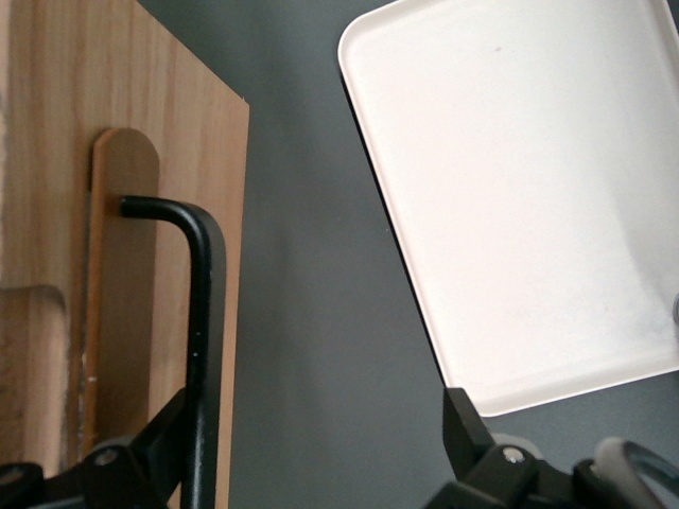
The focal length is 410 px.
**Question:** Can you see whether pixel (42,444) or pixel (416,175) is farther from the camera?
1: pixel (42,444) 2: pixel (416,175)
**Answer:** 2

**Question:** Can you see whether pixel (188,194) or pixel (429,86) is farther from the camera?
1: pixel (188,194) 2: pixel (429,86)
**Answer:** 2

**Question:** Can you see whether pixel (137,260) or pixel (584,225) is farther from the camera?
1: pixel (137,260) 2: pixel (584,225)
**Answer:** 2

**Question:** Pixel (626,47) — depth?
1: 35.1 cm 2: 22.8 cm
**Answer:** 1

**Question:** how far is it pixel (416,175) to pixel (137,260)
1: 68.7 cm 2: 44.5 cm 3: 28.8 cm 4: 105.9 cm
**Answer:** 3

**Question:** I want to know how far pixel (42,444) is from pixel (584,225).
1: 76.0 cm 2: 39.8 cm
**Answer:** 2

